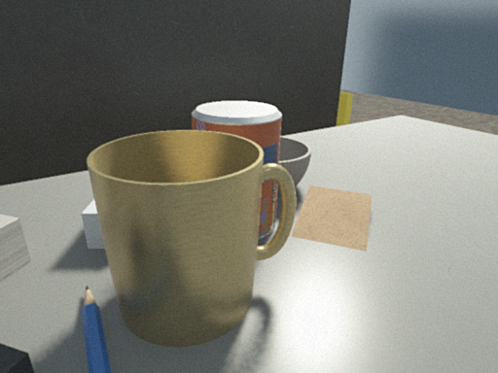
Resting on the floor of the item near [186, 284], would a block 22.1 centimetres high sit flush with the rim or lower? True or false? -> False
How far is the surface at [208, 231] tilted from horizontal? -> 89 degrees
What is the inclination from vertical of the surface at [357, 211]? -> 80 degrees
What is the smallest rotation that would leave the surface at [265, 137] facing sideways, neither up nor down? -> 0 degrees
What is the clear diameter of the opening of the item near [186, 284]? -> 9.3 centimetres
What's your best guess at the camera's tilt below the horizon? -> 24 degrees
